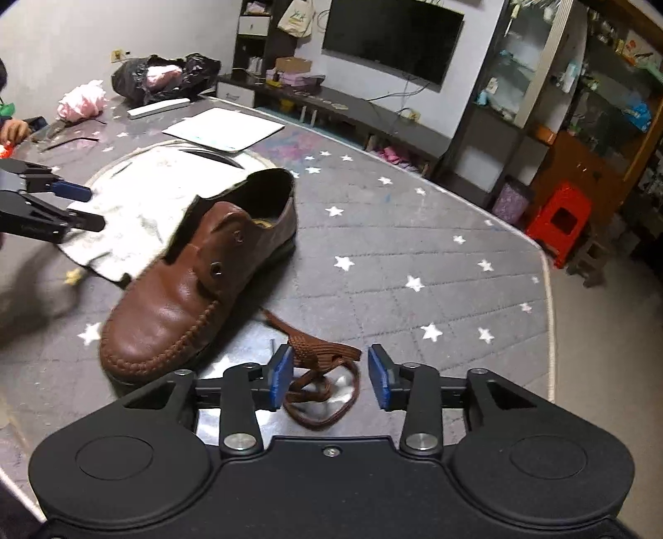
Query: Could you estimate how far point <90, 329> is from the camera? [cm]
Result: I'd estimate 21.3 cm.
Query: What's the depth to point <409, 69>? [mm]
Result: Somewhere near 1844 mm.
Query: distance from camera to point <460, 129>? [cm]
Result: Close to 166.9 cm.
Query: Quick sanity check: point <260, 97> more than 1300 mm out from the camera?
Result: Yes.
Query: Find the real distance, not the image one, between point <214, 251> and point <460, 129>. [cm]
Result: About 193.8 cm.
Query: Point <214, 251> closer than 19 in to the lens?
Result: Yes.
